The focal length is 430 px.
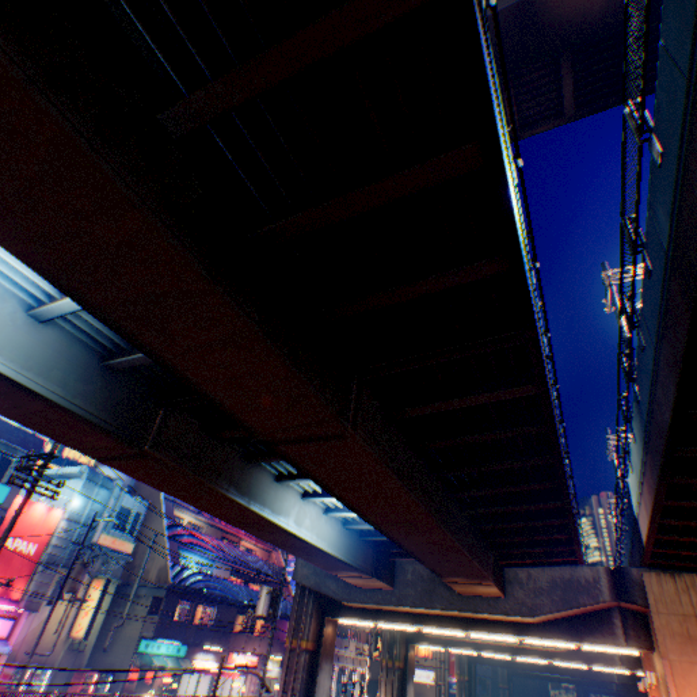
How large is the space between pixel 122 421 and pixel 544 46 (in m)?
18.3

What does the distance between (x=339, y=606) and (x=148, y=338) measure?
74.0 feet

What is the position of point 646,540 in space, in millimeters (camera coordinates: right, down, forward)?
(10736, 6968, 15328)

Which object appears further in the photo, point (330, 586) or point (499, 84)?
point (330, 586)

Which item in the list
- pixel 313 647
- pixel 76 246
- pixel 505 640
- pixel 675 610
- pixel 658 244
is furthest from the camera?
pixel 505 640

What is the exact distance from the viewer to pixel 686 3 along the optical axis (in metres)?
5.13

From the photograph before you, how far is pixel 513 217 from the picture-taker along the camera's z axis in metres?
5.76

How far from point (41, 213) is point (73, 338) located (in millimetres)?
5289

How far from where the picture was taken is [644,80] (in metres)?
6.67

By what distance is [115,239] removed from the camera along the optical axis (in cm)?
493

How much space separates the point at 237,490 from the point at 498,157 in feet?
36.9

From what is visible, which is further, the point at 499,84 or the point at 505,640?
the point at 505,640

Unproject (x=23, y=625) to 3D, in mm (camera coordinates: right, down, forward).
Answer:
(-18295, 15681, 23675)

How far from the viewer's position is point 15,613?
78.4ft

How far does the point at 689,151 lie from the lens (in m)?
5.80

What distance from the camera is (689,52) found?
525cm

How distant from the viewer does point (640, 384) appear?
11.3 meters

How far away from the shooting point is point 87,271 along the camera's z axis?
5.43 metres

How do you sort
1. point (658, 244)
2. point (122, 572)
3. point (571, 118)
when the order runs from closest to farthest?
point (658, 244), point (571, 118), point (122, 572)

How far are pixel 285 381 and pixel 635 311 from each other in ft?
30.4

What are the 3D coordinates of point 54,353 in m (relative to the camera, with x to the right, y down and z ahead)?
(-5.98, 0.13, 8.84)

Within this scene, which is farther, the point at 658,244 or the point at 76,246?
the point at 658,244

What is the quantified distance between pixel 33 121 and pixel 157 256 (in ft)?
5.22
